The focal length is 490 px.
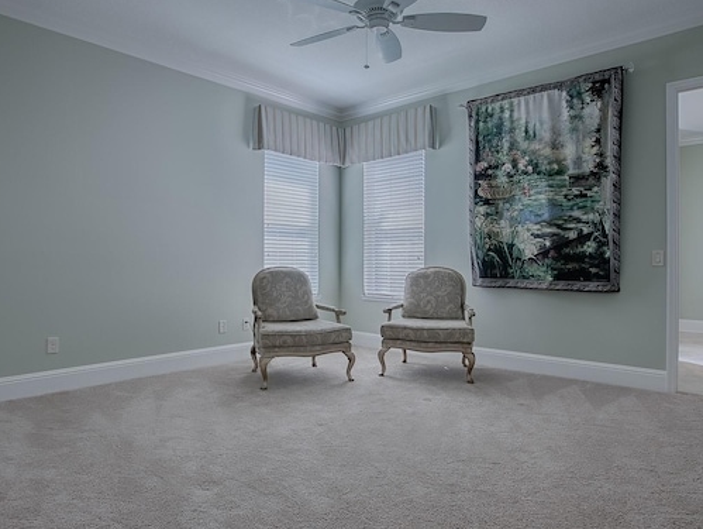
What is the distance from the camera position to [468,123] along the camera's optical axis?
5147mm

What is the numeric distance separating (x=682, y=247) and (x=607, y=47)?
15.3 ft

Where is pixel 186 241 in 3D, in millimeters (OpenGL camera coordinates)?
(-1583, 214, -4660)

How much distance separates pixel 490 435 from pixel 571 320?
2.00 m

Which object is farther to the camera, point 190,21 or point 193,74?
point 193,74

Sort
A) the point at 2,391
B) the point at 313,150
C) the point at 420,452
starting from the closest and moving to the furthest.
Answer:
the point at 420,452 < the point at 2,391 < the point at 313,150

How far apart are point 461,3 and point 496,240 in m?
2.14

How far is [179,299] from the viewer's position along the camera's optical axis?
459 cm

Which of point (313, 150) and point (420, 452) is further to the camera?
point (313, 150)

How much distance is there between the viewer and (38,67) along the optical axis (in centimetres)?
368

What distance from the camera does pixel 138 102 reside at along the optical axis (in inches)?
170

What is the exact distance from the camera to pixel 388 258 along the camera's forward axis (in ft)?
19.3

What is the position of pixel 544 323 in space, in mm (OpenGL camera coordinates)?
(1770, -549, -4652)

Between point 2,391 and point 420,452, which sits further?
point 2,391

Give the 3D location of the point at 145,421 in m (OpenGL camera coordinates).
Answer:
(-1.32, -1.00, -3.07)

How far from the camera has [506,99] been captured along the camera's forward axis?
4.84 metres

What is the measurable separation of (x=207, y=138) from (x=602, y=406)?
4.10 metres

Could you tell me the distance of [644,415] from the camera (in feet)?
11.0

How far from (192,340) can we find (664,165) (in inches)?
170

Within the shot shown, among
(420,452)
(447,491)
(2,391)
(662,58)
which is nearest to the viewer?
(447,491)

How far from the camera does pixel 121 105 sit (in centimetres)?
419

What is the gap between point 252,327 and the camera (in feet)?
15.7

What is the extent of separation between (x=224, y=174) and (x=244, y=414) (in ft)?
8.71
